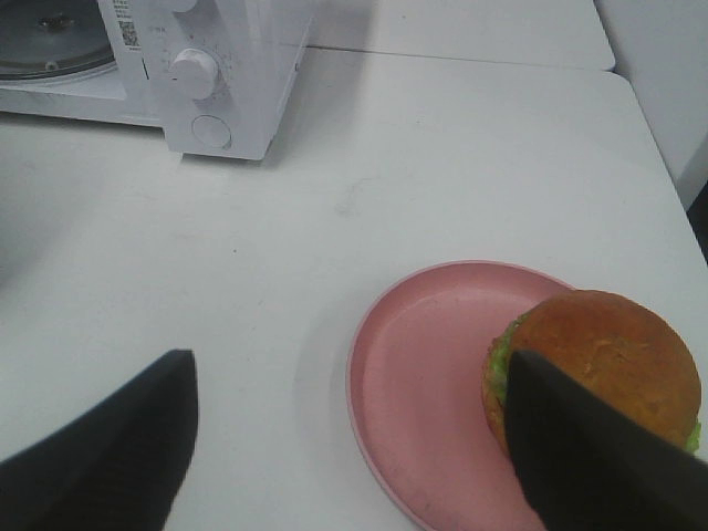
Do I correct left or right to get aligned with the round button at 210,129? left
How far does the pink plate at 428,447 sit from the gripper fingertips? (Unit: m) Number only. 0.257
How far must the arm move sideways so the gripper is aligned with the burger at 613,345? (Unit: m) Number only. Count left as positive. -0.141
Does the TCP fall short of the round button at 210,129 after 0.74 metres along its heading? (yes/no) no
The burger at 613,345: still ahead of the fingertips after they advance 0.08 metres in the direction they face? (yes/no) yes
